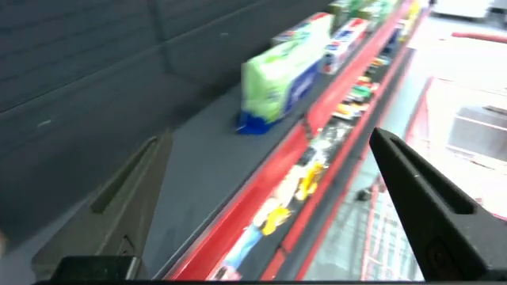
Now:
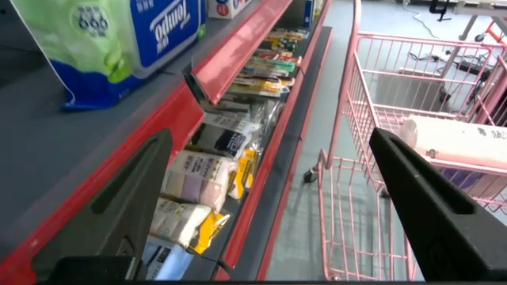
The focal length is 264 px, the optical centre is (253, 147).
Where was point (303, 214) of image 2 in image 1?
[350, 227]
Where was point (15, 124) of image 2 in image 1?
[215, 135]
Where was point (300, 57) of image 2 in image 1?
[377, 83]
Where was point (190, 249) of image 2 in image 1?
[259, 230]
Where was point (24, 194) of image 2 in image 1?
[233, 176]
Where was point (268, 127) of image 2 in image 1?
[336, 146]
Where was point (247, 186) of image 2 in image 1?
[310, 192]
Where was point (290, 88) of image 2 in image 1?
[362, 112]
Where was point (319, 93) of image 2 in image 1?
[389, 117]
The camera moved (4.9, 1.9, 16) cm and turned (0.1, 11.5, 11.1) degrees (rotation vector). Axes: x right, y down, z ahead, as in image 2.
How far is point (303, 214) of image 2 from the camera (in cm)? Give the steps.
In image 1: (350, 227)
Lens distortion: small
Without the rotation = (350, 227) rotated by (-0.1, -11.5, -11.1) degrees = (306, 209)
Parallax in y = 209 − 214 = -5 px, too small to triangulate
Depth ≈ 117.1 cm
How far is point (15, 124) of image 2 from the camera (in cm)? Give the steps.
In image 1: (215, 135)
Lens distortion: small
Without the rotation = (215, 135) rotated by (-0.1, -11.5, -11.1) degrees = (157, 148)
Parallax in x = 157 − 15 = 142 px
Pixels from centre = 157 − 253 = -96 px
Depth = (focal length × move right − pixels from centre × move ahead) ÷ parallax = (264 × 4.9 − (-96) × 16) ÷ 142 = (1293.6 − (-1536)) ÷ 142 = 2829.6 ÷ 142 = 19.9 cm
